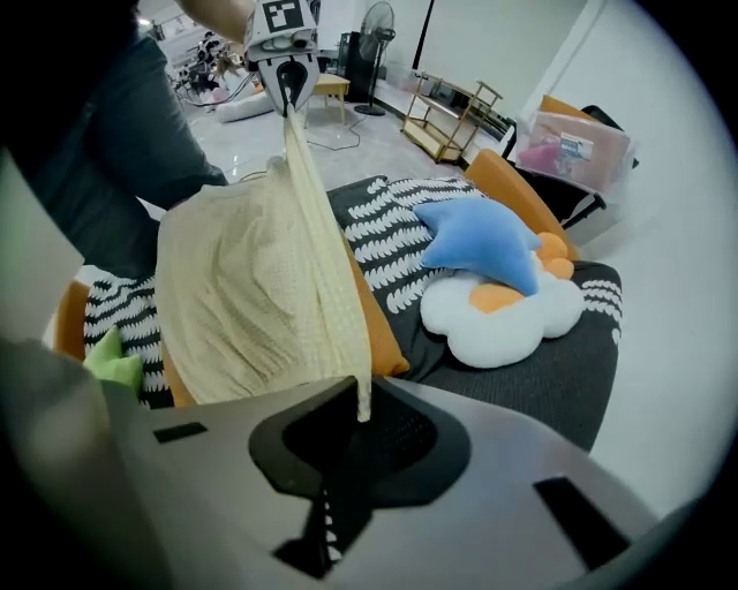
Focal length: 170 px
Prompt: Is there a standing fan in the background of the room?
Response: Yes, a standing fan is in the background.

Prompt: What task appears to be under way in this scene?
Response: A pale yellow cloth is being held by two grippers, probably to fold or spread it.

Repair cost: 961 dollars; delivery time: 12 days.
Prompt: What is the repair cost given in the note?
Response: 961 dollars

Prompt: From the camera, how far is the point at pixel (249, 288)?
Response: 0.21 m

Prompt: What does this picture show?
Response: A wide-angle view from a gripper shows a pale yellow cloth held up over a sofa with a black-and-white patterned cover and plush cushions, with another gripper and a person's legs nearby.

